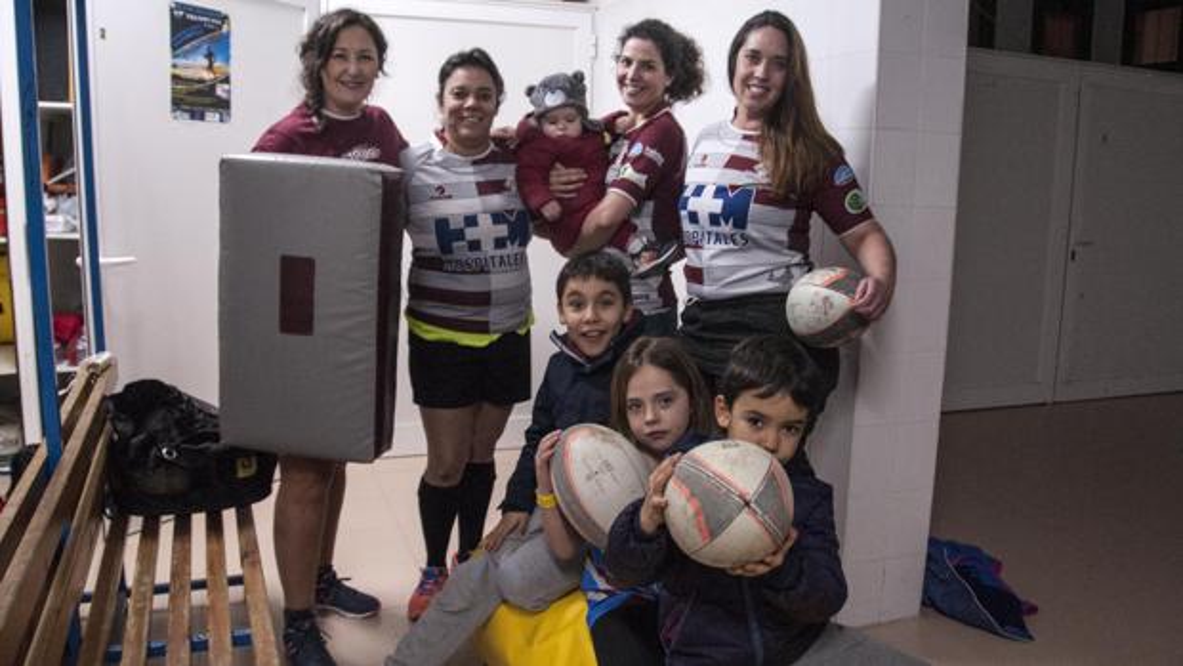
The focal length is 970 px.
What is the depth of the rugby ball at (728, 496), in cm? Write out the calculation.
Edges: (726, 438), (727, 570)
True size ≈ 21.2 cm
Size in pixels = √((727 − 726)² + (570 − 438)²) = 132 px
Distance = focal length × true size ÷ size in pixels = 970 × 21.2 ÷ 132 = 155.8 cm
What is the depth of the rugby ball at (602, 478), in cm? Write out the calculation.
Edges: (626, 437), (564, 517)
True size ≈ 19.4 cm
Size in pixels = √((626 − 564)² + (517 − 437)²) = 101 px
Distance = focal length × true size ÷ size in pixels = 970 × 19.4 ÷ 101 = 186.3 cm
